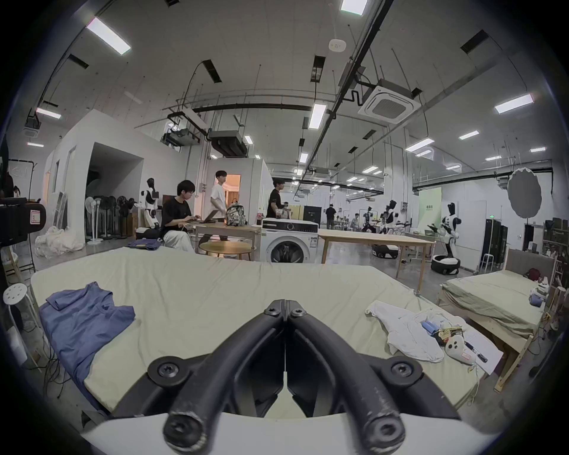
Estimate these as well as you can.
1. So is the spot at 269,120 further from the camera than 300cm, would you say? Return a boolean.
true
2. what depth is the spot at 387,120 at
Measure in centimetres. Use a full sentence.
In this image, the depth of the spot at 387,120 is roughly 280cm.
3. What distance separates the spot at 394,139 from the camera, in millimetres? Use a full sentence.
The distance from the camera to the spot at 394,139 is 5526mm.
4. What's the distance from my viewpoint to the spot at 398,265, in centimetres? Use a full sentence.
Looking through the camera, the spot at 398,265 is about 244cm away.
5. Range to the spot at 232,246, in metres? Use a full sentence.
The spot at 232,246 sits 2.07m from the camera.
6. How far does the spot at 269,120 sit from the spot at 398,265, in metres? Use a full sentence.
The estimated distance from the spot at 269,120 to the spot at 398,265 is 7.53m.
